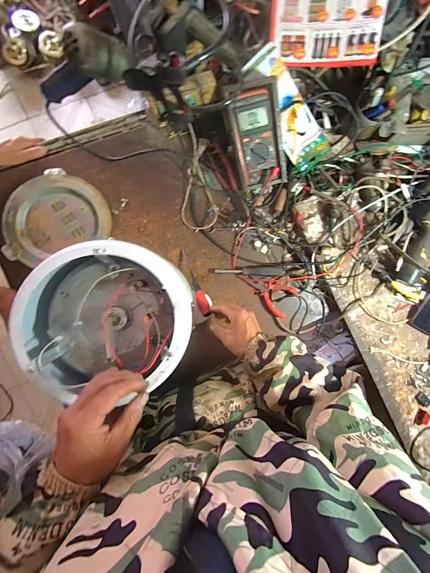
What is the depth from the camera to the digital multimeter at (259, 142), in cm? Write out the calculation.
Opposite edges: (244, 81), (259, 187)
True size across the view: about 23.2 cm
Apparent size = sqrt((259 - 244)^2 + (187 - 81)^2) = 107 px
Focal length: about 260 px
Distance = focal length * true size / apparent size = 260 * 23.2 / 107 = 56.4 cm
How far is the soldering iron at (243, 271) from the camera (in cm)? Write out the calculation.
Opposite edges: (209, 271), (286, 271)
True size across the view: about 18.3 cm
Apparent size = 286 - 209 = 77 px
Distance = focal length * true size / apparent size = 260 * 18.3 / 77 = 61.8 cm
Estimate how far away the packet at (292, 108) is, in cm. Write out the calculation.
Opposite edges: (255, 53), (313, 160)
True size across the view: about 26.3 cm
Apparent size = sqrt((313 - 255)^2 + (160 - 53)^2) = 122 px
Distance = focal length * true size / apparent size = 260 * 26.3 / 122 = 56.0 cm
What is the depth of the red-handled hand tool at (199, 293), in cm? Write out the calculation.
Opposite edges: (190, 268), (207, 317)
True size across the view: about 11.3 cm
Apparent size = sqrt((207 - 190)^2 + (317 - 268)^2) = 52 px
Distance = focal length * true size / apparent size = 260 * 11.3 / 52 = 56.5 cm
